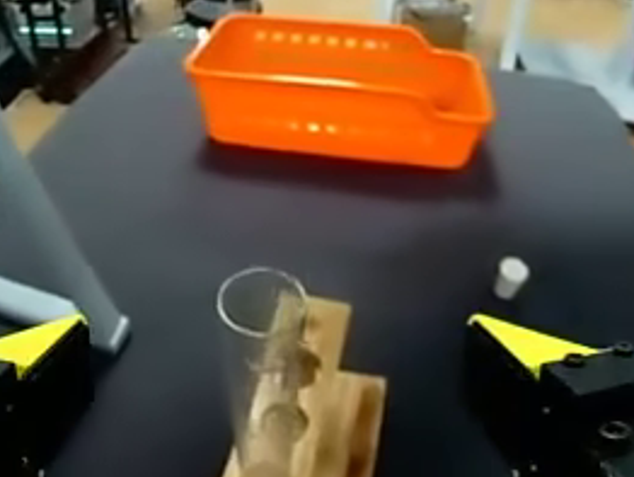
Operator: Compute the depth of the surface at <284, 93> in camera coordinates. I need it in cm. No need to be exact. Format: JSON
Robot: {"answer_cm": 45}
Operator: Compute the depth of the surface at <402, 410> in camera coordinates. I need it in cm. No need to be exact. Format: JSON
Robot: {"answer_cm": 32}
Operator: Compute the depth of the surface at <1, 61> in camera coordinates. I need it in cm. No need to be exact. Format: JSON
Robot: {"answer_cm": 114}
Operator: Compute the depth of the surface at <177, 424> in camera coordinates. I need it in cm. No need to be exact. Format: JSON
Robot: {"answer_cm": 30}
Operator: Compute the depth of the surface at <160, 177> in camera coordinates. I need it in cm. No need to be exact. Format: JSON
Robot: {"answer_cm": 47}
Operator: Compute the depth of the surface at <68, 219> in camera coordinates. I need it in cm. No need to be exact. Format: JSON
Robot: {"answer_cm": 42}
